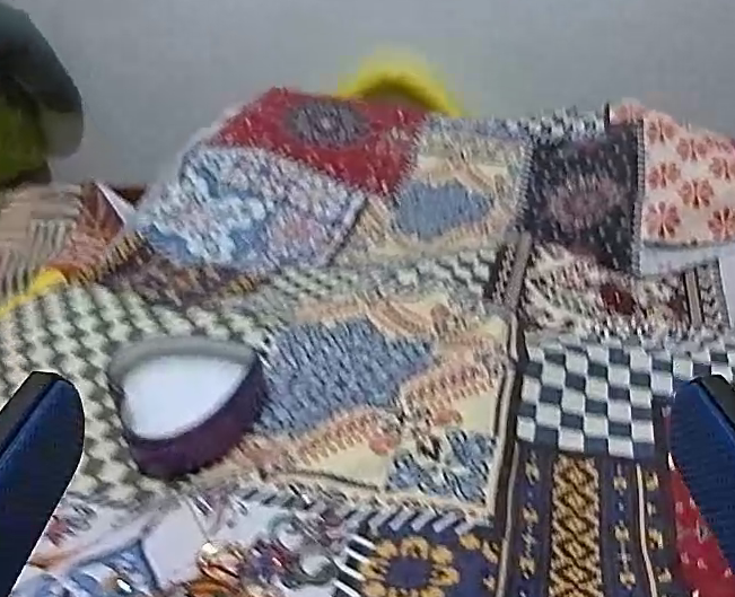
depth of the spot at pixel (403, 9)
147.3cm
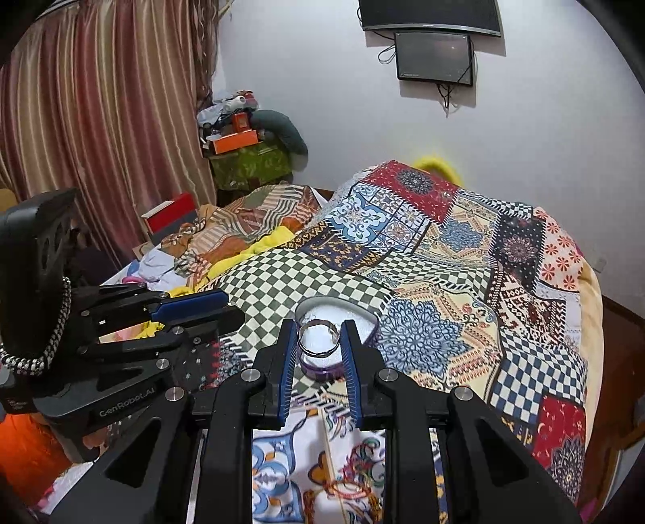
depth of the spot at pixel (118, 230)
130.3cm
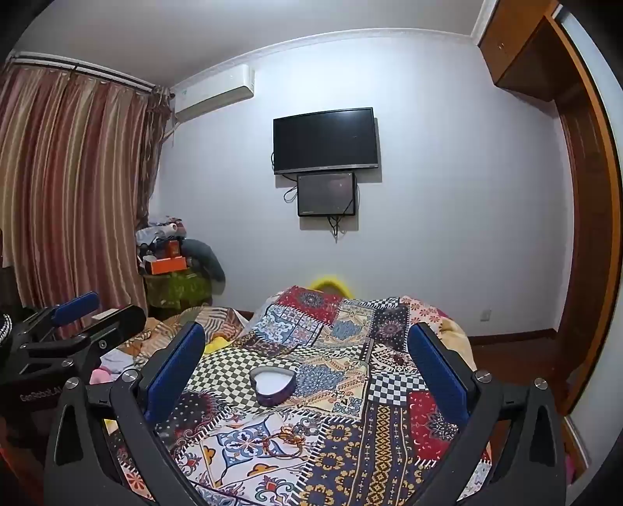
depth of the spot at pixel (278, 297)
98.4cm
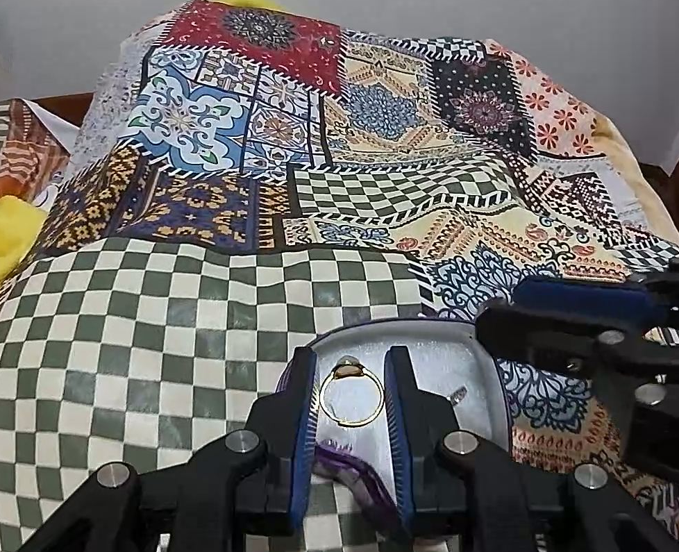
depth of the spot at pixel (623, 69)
133.1cm
